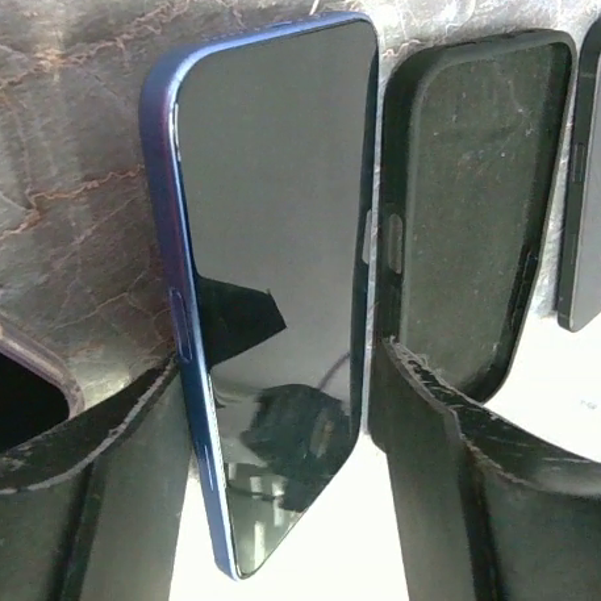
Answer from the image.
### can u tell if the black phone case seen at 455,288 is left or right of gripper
right

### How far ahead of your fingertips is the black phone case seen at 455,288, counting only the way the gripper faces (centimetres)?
5.4

